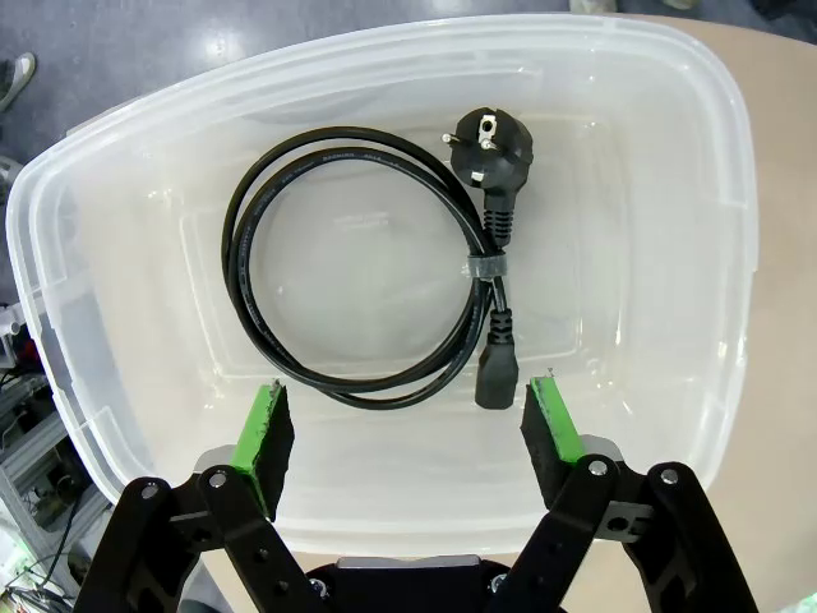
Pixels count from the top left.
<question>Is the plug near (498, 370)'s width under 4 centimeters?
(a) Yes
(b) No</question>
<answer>a</answer>
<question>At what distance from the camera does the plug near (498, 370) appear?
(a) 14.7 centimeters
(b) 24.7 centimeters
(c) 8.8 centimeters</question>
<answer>b</answer>
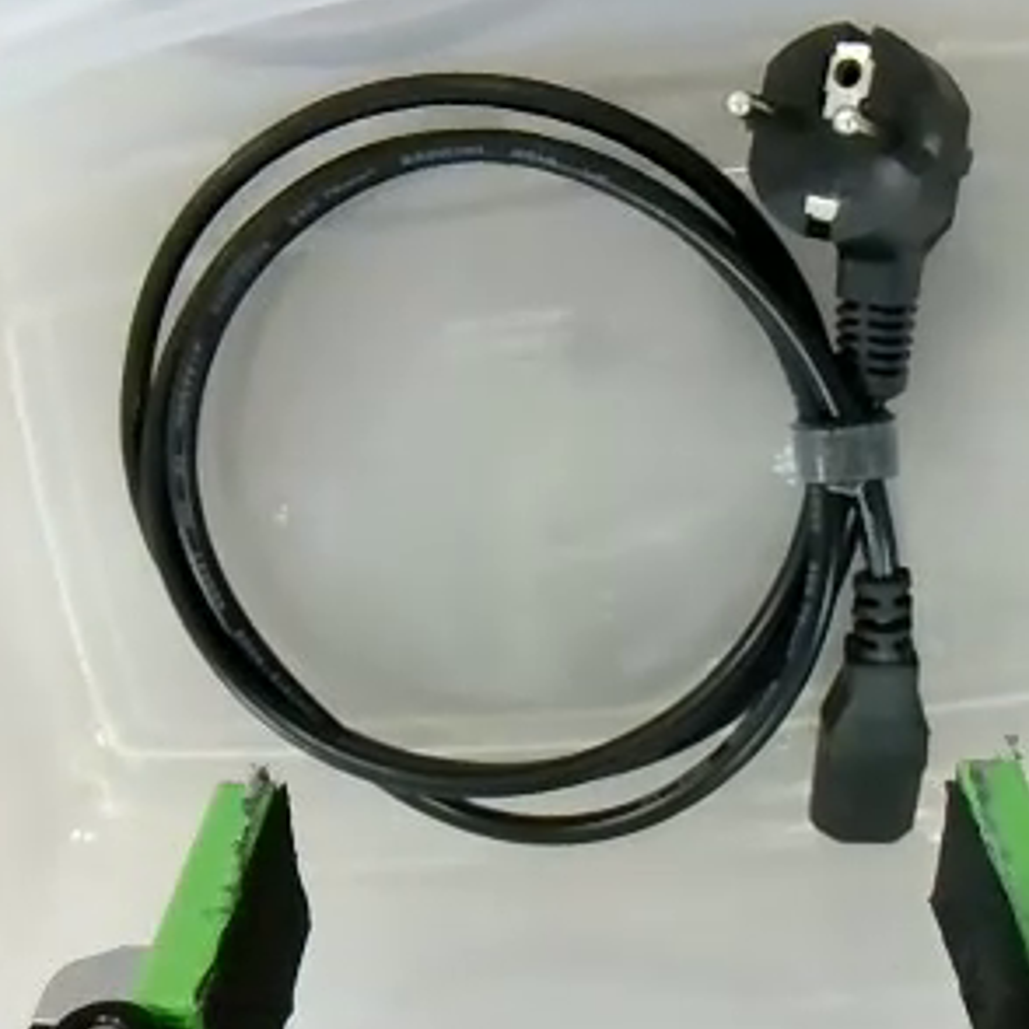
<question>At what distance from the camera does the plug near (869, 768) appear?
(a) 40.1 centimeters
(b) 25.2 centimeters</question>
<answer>b</answer>
